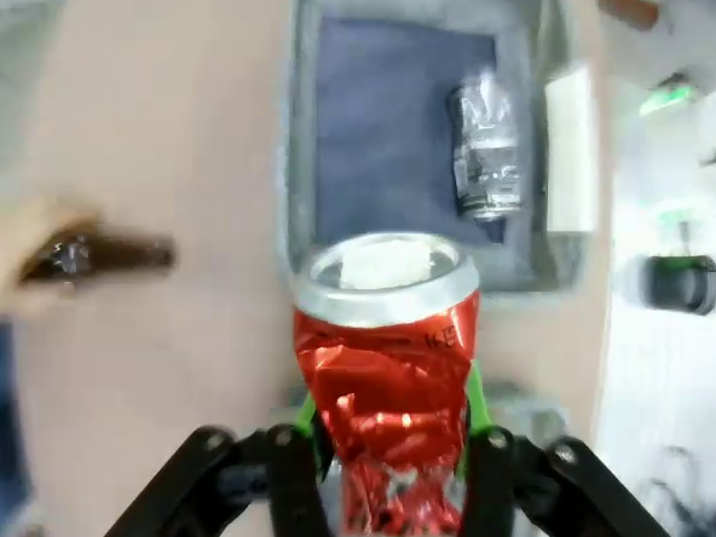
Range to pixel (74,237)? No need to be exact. About 31 centimeters.
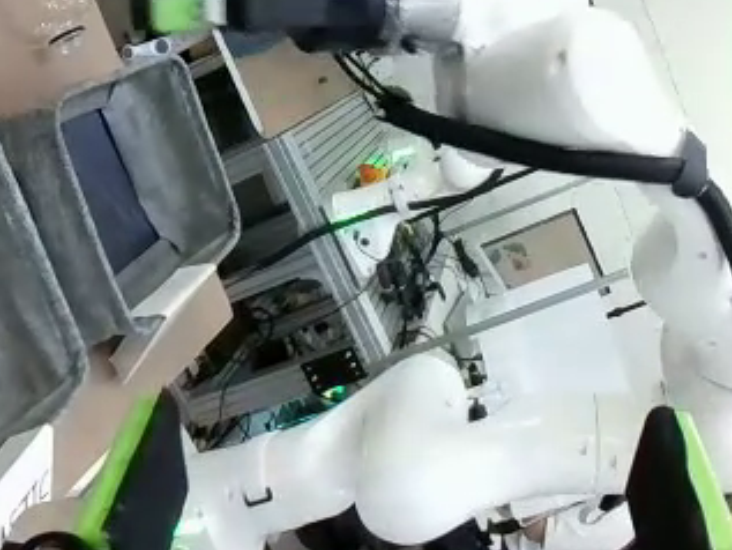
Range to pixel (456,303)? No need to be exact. About 235 centimeters.
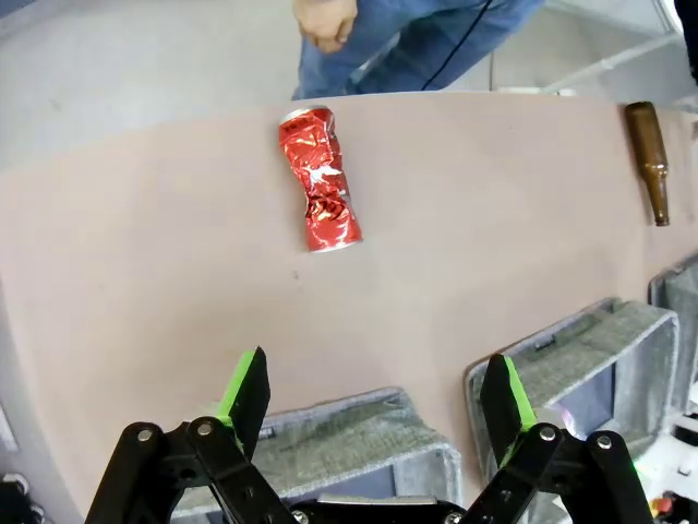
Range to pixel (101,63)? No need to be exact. About 100 centimeters.
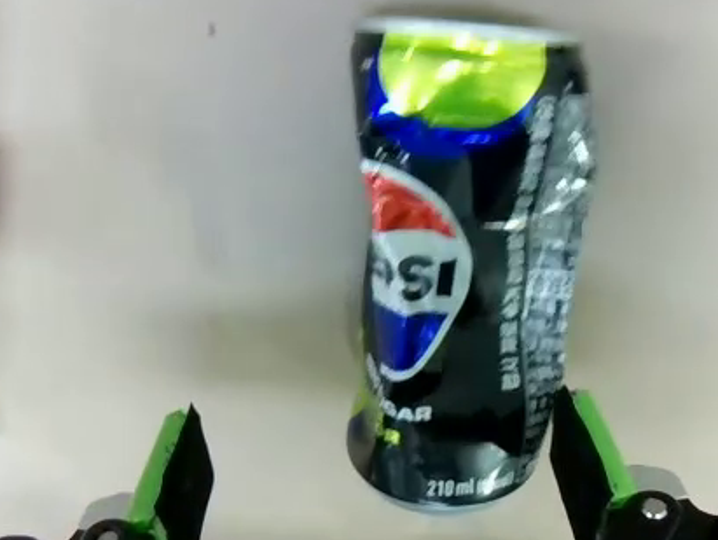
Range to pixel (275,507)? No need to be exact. About 21 centimeters.
